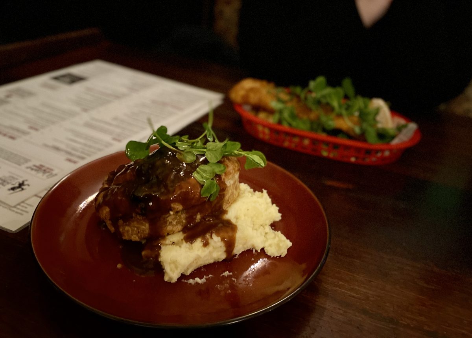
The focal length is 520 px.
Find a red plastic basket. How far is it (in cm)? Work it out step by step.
Position in the image: (325, 141)
Edge pixels: (244, 127), (414, 144)
Size in the image = √((414 - 244)² + (144 - 127)²) = 171 px
Actual size ≈ 21.6 cm
Distance = focal length · actual size / size in the image = 520 · 21.6 / 171 = 65.7 cm
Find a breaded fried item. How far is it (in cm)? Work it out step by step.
Position in the image: (160, 196)
Edge pixels: (96, 209), (238, 181)
Size in the image = √((238 - 96)² + (209 - 181)²) = 145 px
Actual size ≈ 12.4 cm
Distance = focal length · actual size / size in the image = 520 · 12.4 / 145 = 44.5 cm
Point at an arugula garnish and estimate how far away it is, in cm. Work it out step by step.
Position in the image: (197, 148)
Edge pixels: (129, 141), (264, 165)
Size in the image = √((264 - 129)² + (165 - 141)²) = 137 px
Actual size ≈ 12.3 cm
Distance = focal length · actual size / size in the image = 520 · 12.3 / 137 = 46.7 cm
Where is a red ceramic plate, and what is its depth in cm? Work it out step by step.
Position in the image: (178, 300)
Edge pixels: (34, 251), (322, 263)
Size in the image = √((322 - 34)² + (263 - 251)²) = 288 px
Actual size ≈ 24.0 cm
Distance = focal length · actual size / size in the image = 520 · 24.0 / 288 = 43.3 cm
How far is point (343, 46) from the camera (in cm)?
91.5
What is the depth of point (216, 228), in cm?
45.7
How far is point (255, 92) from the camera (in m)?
0.714
